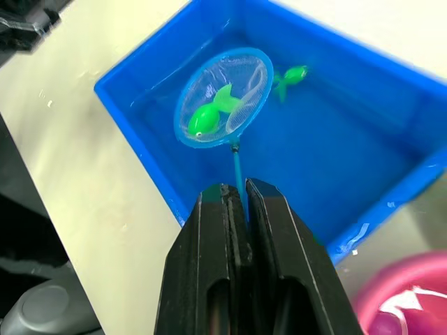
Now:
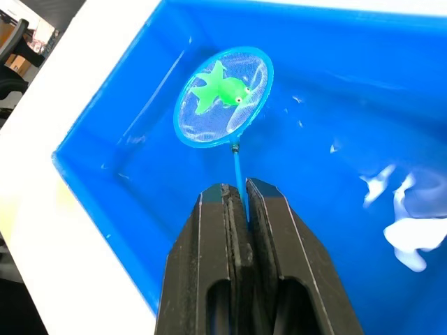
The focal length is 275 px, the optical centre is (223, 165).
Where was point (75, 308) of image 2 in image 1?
[88, 211]
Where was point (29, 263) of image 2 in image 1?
[47, 169]
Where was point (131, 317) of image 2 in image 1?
[137, 224]
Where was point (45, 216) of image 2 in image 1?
[66, 134]
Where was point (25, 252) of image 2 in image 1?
[44, 160]
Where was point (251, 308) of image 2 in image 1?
on the gripper
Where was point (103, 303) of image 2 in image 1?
[114, 211]
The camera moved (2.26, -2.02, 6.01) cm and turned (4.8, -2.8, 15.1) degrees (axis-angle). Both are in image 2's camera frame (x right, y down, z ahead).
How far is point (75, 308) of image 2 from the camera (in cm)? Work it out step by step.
Same point in image 1: (88, 211)
Lens distortion: small
Corrected for the turn = (88, 211) rotated by (-4.8, 2.8, -15.1) degrees = (121, 266)
Disparity in x = 121 − 75 = 46 px
Pixels from centre = 121 − 223 = -102 px
Depth = (focal length × move right − pixels from centre × move ahead) ÷ disparity = (275 × 2.26 − (-102) × 6.01) ÷ 46 = (621.5 − (-613.02)) ÷ 46 = 1234.52 ÷ 46 = 26.8 cm
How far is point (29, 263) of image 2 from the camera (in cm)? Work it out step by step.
Same point in image 1: (47, 169)
Lens distortion: small
Corrected for the turn = (47, 169) rotated by (-4.8, 2.8, -15.1) degrees = (73, 235)
Disparity in x = 73 − 29 = 44 px
Pixels from centre = 73 − 223 = -150 px
Depth = (focal length × move right − pixels from centre × move ahead) ÷ disparity = (275 × 2.26 − (-150) × 6.01) ÷ 44 = (621.5 − (-901.5)) ÷ 44 = 1523 ÷ 44 = 34.6 cm
